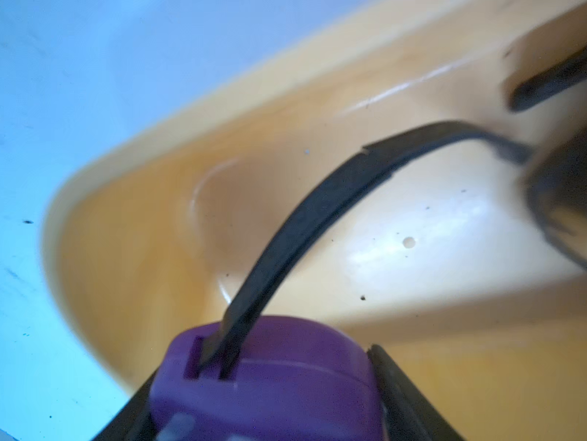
What's the depth to the spot at (37, 120)? Give it in meters.

0.122 meters

How far do you reckon the spot at (37, 120) is from the spot at (4, 424)? Give it in meters.

0.425 meters

From where the camera sits, does the spot at (4, 424) lie nearer than the spot at (524, 316)?

no

Which is the far one, the spot at (518, 187) or the spot at (403, 289)?

the spot at (403, 289)

Estimate how far from the lens the spot at (236, 191) is. Give it in meters.

0.122 meters

What distance separates the spot at (95, 96) from the camera? Give it in meters.

0.113 meters

What is the direct line distance between the spot at (236, 191) and the spot at (95, 96)? Give it in meters.

0.079 meters

